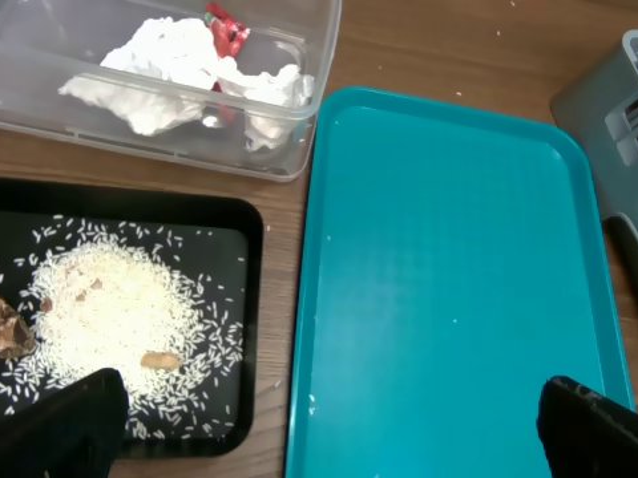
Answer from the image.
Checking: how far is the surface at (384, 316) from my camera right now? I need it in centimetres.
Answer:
36.9cm
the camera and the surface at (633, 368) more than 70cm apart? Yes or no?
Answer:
no
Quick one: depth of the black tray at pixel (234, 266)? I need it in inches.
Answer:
14.3in
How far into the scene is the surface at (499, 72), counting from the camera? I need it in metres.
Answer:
0.510m
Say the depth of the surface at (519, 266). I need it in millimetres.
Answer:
411mm
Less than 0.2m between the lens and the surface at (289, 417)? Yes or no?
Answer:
no
